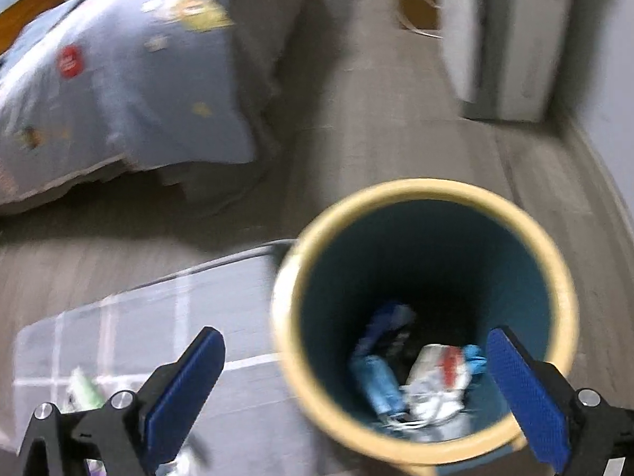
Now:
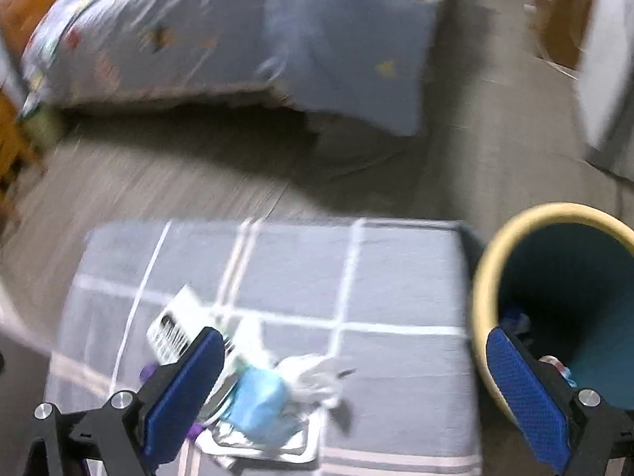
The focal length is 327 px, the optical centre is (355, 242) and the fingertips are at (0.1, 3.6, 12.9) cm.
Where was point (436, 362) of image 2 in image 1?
[263, 391]
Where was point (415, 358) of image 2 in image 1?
[245, 391]
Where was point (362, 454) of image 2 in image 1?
out of view
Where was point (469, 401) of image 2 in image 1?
[302, 425]
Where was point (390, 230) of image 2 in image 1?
[210, 271]
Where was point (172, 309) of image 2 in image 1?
[73, 388]
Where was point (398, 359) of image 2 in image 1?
[231, 394]
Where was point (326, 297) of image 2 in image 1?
[169, 351]
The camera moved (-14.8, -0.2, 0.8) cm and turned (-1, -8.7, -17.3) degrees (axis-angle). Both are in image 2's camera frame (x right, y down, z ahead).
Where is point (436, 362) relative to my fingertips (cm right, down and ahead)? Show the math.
Same point in image 1: (263, 391)
Lens distortion: too large to triangulate
Depth by eye ≈ 26.6 cm
Right of the camera ≈ 7.1 cm
Down from the camera ≈ 10.5 cm
Offset = (right, down, depth) − fingertips = (7.1, 10.5, 26.6) − (0.1, 3.6, 12.9) = (7.0, 6.9, 13.7) cm
Would the fingertips close on that exact spot? no
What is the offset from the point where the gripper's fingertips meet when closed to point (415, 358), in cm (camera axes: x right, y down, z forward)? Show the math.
Same point in image 1: (245, 391)
Lens distortion: too large to triangulate
Depth by eye ≈ 27.1 cm
Right of the camera ≈ 5.3 cm
Down from the camera ≈ 10.3 cm
Offset = (right, down, depth) − fingertips = (5.3, 10.3, 27.1) − (0.1, 3.6, 12.9) = (5.2, 6.7, 14.2) cm
Would the fingertips close on that exact spot? no
